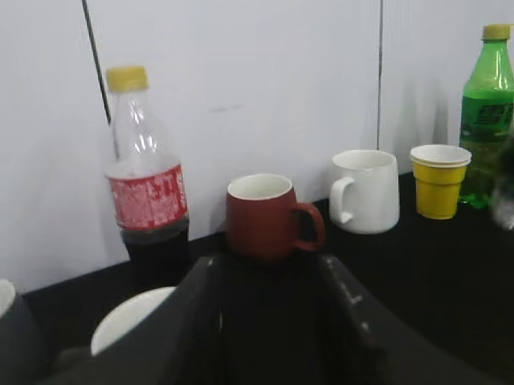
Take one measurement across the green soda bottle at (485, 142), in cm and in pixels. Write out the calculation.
True size ≈ 24.1 cm
Edge pixels: (481, 207), (493, 25)
Size in the image = √((493 - 481)² + (207 - 25)²) = 182 px
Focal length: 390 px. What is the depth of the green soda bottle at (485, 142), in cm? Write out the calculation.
Distance = focal length · true size / size in the image = 390 · 24.1 / 182 = 51.6 cm
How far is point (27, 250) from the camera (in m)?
0.440
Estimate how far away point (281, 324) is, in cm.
36.3
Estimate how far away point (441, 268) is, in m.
0.425
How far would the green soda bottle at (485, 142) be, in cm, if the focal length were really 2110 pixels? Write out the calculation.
Distance = focal length · true size / size in the image = 2110 · 24.1 / 182 = 279.4 cm
